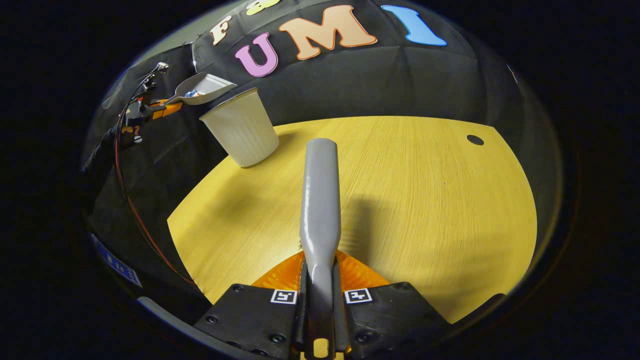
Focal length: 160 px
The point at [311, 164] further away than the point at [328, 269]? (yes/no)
yes

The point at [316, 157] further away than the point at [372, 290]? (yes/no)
yes

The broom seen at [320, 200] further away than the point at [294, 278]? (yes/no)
yes

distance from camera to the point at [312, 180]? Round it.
roughly 14 centimeters

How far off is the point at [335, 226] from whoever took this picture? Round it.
roughly 12 centimeters

